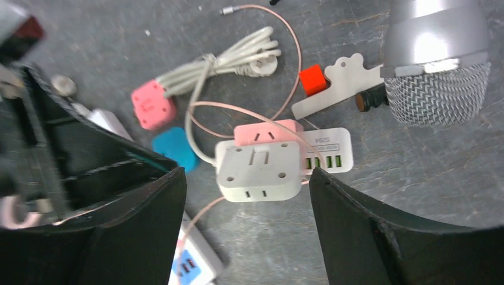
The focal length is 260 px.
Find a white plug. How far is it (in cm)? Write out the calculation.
Pixel: (260, 173)
Edge pixels: (217, 174), (301, 170)
Span in pixels = √((301 - 217)² + (174 - 170)²) = 84 px
Actual span ≈ 6.7 cm
Distance = focal length × actual span / span in pixels = 260 × 6.7 / 84 = 20.7 cm
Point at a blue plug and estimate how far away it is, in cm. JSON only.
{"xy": [170, 145], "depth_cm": 35.7}
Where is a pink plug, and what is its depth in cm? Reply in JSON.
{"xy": [154, 107], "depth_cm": 37.3}
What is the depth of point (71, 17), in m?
0.477
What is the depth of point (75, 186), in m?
0.170
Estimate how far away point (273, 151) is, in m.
0.222
